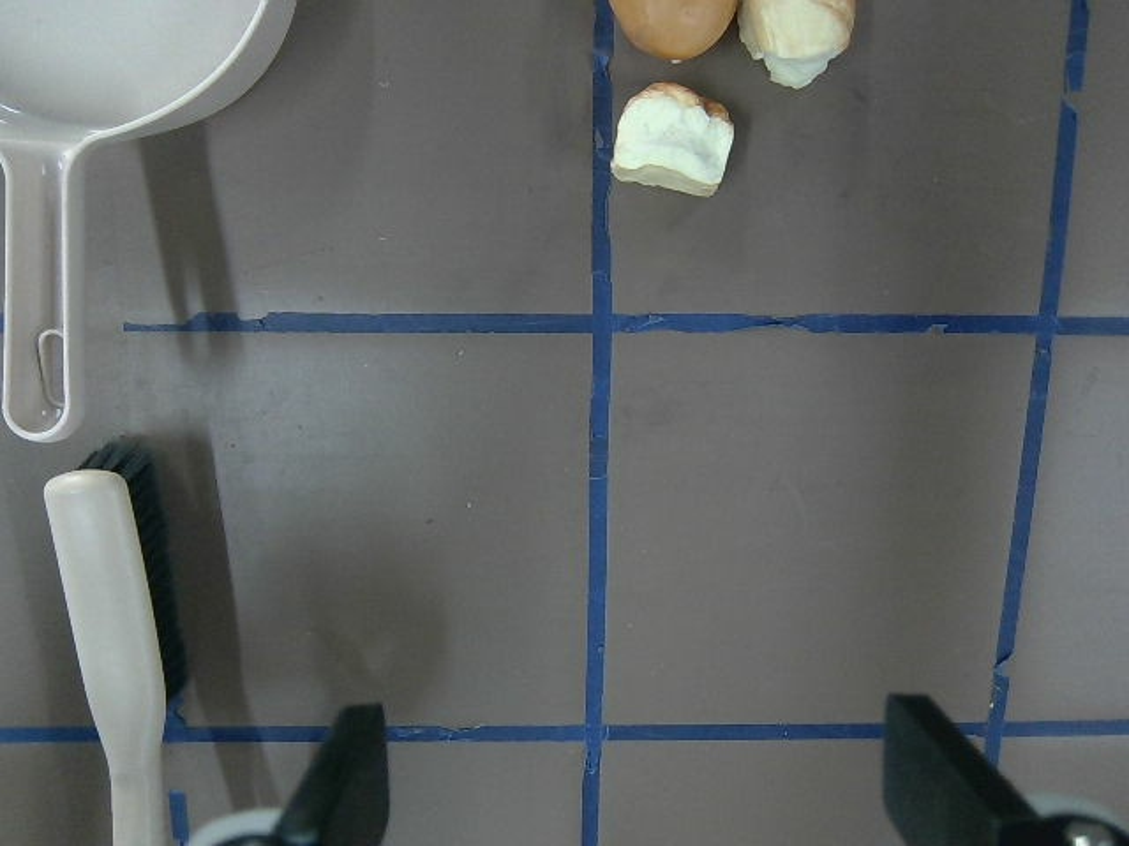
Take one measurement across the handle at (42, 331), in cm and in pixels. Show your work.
Real size ≈ 12.9 cm
Endpoints: (42, 143), (42, 441)
Apparent size = 441 - 143 = 298 px
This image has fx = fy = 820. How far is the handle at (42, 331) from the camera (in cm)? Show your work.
Depth = focal length * real size / apparent size = 820 * 12.9 / 298 = 35.5 cm
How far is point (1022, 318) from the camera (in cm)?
43.5
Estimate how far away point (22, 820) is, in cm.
48.5
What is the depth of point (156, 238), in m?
0.420
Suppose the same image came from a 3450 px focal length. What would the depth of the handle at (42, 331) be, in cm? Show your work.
Depth = focal length * real size / apparent size = 3450 * 12.9 / 298 = 149.3 cm
